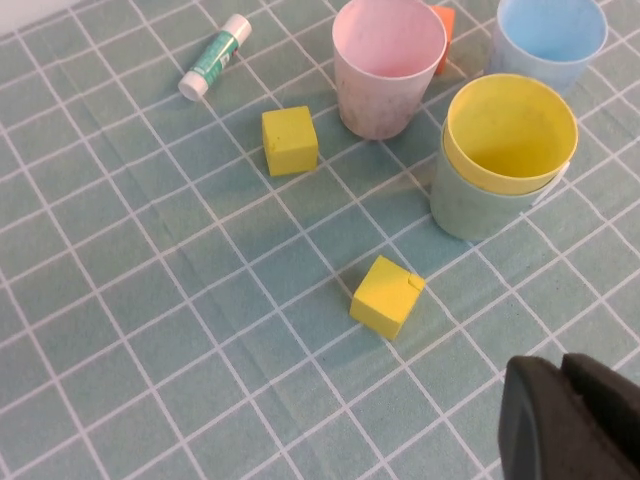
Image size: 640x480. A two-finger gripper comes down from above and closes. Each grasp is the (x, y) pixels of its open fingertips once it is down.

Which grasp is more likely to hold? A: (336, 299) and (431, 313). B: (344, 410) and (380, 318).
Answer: A

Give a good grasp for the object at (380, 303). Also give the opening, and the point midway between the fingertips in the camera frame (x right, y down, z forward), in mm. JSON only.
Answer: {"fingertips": [[347, 282], [421, 325]], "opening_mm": 57, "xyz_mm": [42, 38, 410]}

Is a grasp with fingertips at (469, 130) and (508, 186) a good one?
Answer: No

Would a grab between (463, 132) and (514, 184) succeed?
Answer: No

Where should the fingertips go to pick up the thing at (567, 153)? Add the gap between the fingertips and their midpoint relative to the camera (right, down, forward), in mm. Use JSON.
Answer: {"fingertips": [[433, 123], [563, 183]], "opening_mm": 90, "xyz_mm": [112, -60, 392]}

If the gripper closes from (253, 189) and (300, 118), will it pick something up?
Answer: No

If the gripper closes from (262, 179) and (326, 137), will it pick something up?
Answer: No

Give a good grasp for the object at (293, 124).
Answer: [[259, 111], [287, 199]]

